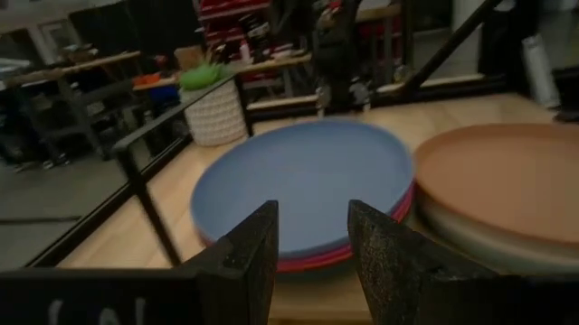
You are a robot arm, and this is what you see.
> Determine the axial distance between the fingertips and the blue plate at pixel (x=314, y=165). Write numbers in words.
twenty-one centimetres
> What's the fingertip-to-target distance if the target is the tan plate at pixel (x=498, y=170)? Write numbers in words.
twenty-nine centimetres
